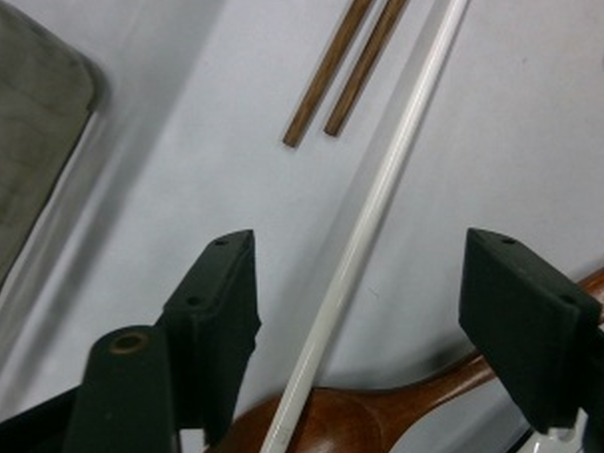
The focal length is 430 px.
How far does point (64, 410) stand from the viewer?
0.063 meters

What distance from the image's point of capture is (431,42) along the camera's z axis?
136 millimetres

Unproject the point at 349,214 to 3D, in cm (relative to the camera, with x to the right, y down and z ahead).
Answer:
(1.6, -0.4, 14.0)

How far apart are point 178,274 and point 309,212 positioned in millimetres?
48

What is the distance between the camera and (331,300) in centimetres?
14.1

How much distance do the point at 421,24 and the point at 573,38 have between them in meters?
0.048

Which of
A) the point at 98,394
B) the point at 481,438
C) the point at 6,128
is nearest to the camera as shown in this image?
the point at 98,394

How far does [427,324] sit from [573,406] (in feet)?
0.226

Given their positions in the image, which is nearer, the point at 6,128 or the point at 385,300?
the point at 6,128

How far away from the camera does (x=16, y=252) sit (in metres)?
0.142

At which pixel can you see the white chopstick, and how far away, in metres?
(361, 236), 0.140 metres

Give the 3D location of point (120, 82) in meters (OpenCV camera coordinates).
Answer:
(-0.060, -0.047, 0.145)

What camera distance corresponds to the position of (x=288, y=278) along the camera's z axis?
142mm

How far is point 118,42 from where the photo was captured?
14.5cm

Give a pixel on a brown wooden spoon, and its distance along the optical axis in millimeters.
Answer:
(459, 376), 133 millimeters

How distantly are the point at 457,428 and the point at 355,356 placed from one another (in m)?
0.041

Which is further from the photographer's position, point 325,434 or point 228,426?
point 325,434

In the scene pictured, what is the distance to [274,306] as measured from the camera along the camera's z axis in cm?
14.3

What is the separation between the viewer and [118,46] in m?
0.145
